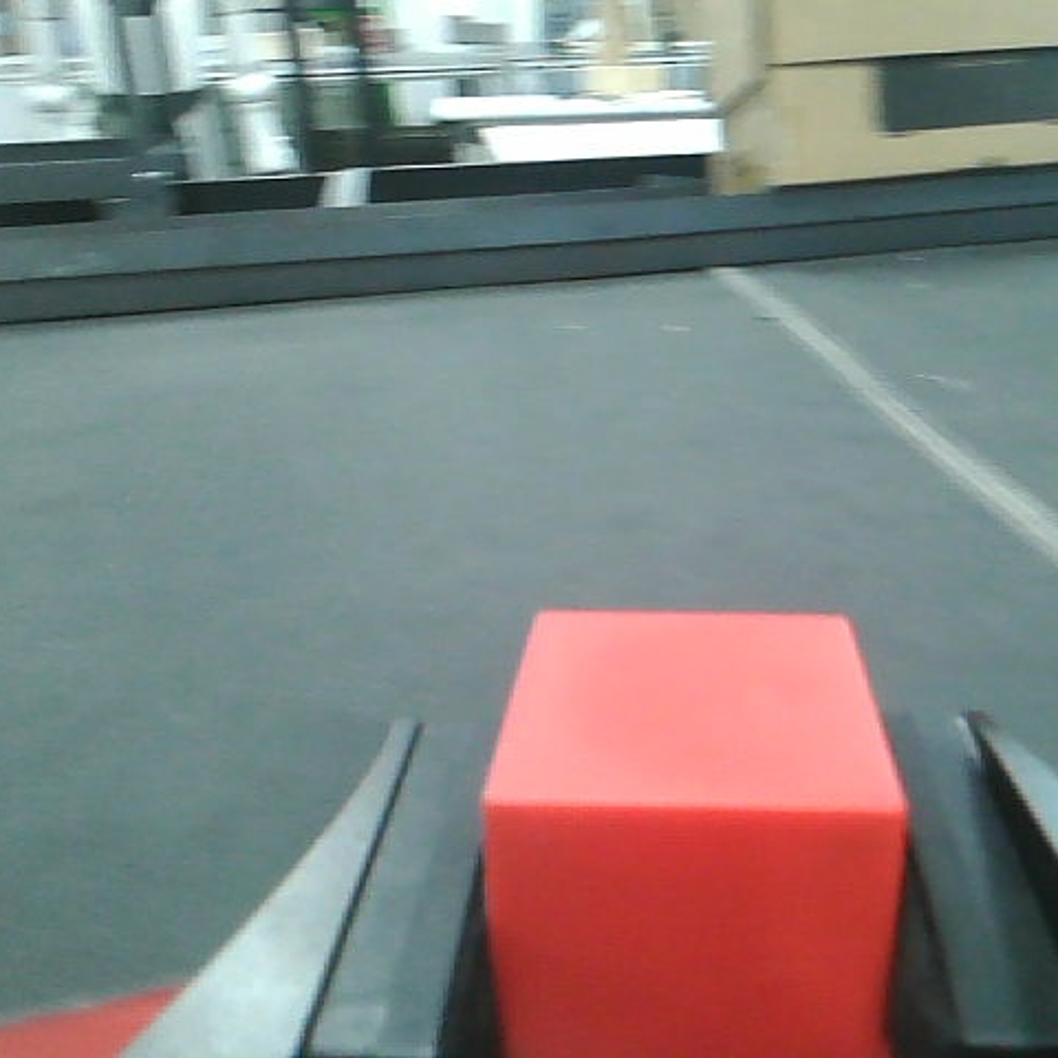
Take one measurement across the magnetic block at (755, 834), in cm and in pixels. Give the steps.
Physical span ≈ 3.4 cm
Opposite edges: (486, 834), (907, 834)
Span in pixels = 907 - 486 = 421 px
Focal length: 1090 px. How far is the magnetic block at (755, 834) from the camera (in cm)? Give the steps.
Distance = focal length * physical span / span in pixels = 1090 * 3.4 / 421 = 8.8 cm
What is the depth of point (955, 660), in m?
0.532
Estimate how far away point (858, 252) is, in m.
1.402
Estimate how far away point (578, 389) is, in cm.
93.3
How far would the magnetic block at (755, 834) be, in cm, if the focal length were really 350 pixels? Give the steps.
Distance = focal length * physical span / span in pixels = 350 * 3.4 / 421 = 2.8 cm
